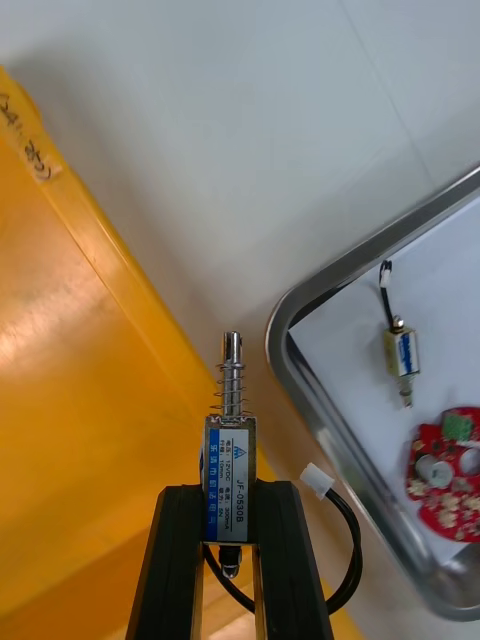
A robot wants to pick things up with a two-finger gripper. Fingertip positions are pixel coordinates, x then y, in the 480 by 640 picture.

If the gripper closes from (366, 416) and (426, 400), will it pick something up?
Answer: No

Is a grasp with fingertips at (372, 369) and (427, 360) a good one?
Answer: Yes

